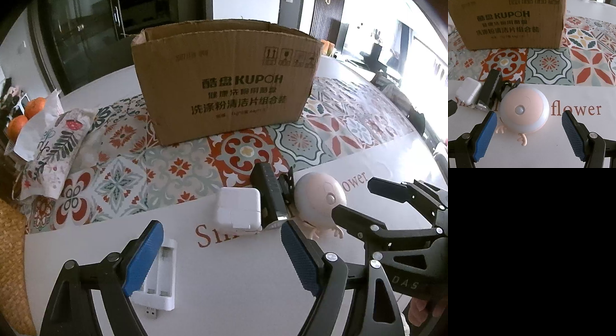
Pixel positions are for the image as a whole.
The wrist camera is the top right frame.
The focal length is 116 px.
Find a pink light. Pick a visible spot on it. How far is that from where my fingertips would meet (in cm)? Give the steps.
Where the fingertips would meet: at (530, 114), depth ~ 12.9 cm
Pink light: at (525, 109), depth ~ 14.4 cm
Ahead = object depth - fingertip depth = 14.4 - 12.9 = 1.5 cm
Right of the fingertips ~ -0.5 cm
Down from the fingertips ~ -0.3 cm
Total distance = sqrt(ahead**2 + right**2 + down**2) = sqrt(1.5**2 + (-0.5)**2 + (-0.3)**2) = 1.6 cm
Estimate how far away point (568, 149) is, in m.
0.140
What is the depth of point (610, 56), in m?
0.228
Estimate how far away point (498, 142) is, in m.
0.153
